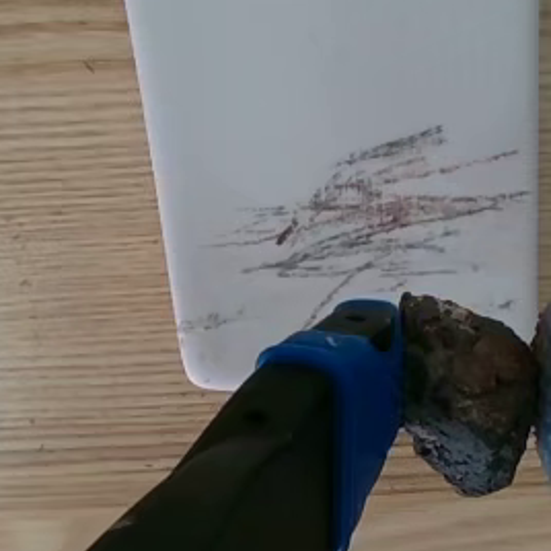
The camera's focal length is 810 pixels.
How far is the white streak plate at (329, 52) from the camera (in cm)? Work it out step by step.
Physical size ≈ 5.9 cm
Opposite edges: (144, 107), (537, 107)
Apparent size = 537 - 144 = 393 px
Depth = focal length × physical size / apparent size = 810 × 5.9 / 393 = 12.2 cm
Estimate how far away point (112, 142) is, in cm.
13.5
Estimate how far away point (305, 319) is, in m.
0.14
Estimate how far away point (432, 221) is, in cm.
12.8
